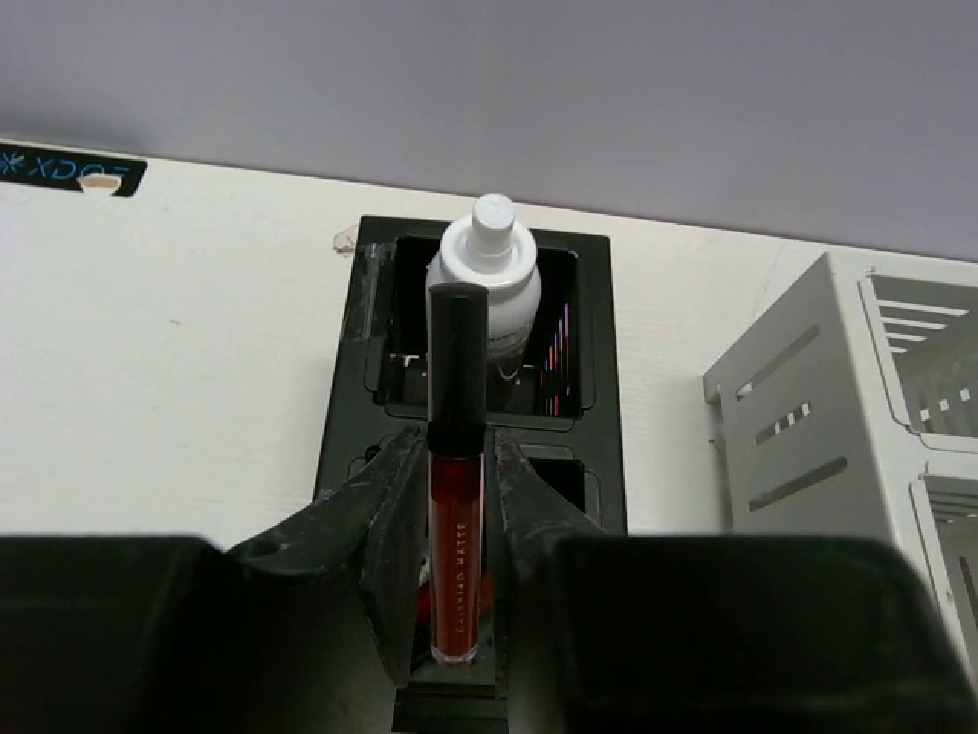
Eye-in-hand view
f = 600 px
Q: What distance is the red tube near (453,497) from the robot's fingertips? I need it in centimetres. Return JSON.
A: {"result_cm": 1.8}
